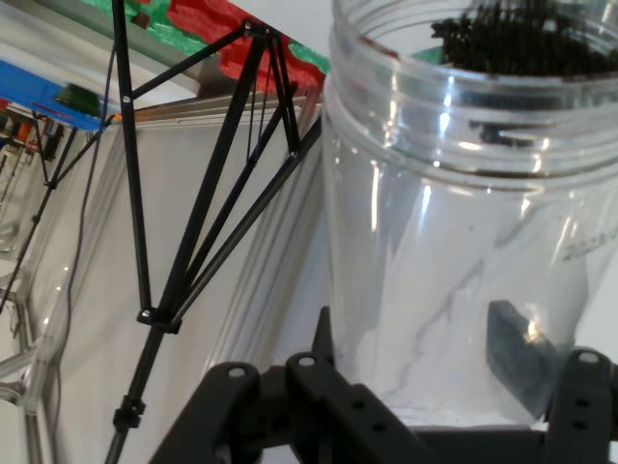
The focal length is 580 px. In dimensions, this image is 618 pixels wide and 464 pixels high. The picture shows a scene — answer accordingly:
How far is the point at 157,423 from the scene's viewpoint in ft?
4.799

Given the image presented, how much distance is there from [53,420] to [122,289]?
0.887 metres

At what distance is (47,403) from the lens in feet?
9.448

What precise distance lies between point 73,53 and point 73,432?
5.209ft

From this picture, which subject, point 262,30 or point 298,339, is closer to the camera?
point 262,30

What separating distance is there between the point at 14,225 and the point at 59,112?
346.7 cm

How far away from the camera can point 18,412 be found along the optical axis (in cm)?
296.8

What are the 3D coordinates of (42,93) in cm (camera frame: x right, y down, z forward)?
(-84.1, -44.0, 186.0)

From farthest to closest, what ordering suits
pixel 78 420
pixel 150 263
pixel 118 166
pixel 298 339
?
pixel 118 166
pixel 78 420
pixel 150 263
pixel 298 339

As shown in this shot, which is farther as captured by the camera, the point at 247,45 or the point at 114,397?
the point at 114,397

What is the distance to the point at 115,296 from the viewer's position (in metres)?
2.308

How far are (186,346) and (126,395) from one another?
58.7cm

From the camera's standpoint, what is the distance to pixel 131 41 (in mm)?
1178

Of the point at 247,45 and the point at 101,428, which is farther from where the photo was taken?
the point at 101,428

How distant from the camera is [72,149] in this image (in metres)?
3.204

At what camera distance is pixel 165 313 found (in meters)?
0.818

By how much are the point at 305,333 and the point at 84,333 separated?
1896 mm

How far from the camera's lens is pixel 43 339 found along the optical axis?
3.084 m

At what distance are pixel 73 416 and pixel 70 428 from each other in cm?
5.0

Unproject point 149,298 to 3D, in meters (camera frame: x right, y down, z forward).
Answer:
(-0.227, 0.093, 0.835)

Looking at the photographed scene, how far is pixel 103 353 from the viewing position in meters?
2.259

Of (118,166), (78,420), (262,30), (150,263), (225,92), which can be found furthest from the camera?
(118,166)

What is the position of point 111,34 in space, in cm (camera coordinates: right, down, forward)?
(-39.4, -39.7, 117.8)
